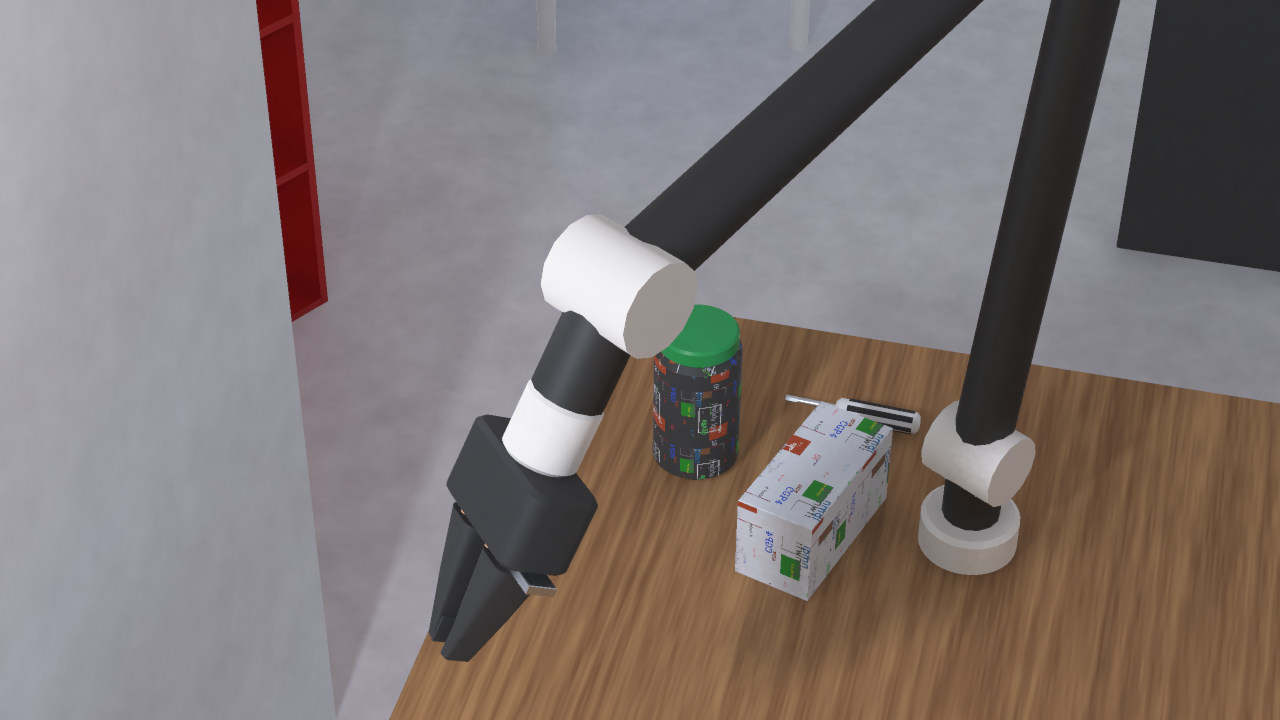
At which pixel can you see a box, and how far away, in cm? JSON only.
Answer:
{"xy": [812, 500], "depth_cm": 177.4}

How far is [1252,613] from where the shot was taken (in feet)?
5.87

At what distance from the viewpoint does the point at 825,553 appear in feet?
5.89

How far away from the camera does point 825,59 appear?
136.7 centimetres

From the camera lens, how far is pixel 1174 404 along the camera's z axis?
197.7 cm

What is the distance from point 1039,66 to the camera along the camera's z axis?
160.9 centimetres

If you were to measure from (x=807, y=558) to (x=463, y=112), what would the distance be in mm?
1812

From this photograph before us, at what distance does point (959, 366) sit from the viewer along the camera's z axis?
201.4 cm

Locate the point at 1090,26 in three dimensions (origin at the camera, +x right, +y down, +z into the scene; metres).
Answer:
(0.297, -0.220, 1.574)

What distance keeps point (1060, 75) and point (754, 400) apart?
0.48m

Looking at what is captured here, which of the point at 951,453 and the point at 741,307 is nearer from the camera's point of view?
the point at 951,453

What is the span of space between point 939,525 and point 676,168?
5.274 feet

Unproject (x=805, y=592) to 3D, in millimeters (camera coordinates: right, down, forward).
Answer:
(124, 175, 1792)

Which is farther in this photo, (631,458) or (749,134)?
(631,458)

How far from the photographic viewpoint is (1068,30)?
1.58 m

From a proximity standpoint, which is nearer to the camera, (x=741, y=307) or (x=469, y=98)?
(x=741, y=307)

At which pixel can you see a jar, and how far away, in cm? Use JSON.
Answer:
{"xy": [699, 397], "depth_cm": 184.0}

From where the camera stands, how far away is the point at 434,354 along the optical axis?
119.58 inches

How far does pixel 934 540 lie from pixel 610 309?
0.62 meters
